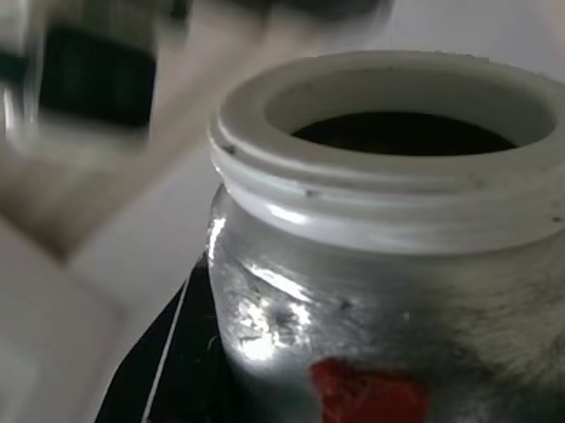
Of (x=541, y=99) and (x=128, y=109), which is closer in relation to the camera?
(x=541, y=99)

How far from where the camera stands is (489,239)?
5.3cm

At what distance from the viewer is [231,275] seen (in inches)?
2.47

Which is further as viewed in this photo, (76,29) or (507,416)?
(76,29)

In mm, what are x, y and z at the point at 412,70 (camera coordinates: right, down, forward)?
(16, -17, 68)

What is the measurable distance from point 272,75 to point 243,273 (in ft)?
0.082

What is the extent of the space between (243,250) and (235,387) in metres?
0.018

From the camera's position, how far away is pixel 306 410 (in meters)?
0.061

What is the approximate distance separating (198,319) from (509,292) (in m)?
0.039

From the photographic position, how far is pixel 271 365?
62mm

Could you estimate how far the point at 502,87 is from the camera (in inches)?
2.54

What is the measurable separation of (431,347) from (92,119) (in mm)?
177

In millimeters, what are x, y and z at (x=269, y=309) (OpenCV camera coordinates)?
(-1, 10, 60)

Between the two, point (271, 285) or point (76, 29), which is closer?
point (271, 285)

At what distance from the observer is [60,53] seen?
0.186 metres

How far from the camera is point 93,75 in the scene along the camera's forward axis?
7.64 inches

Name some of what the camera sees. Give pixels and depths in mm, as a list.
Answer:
- jar [405,330]: 55 mm

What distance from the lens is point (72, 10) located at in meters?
0.181
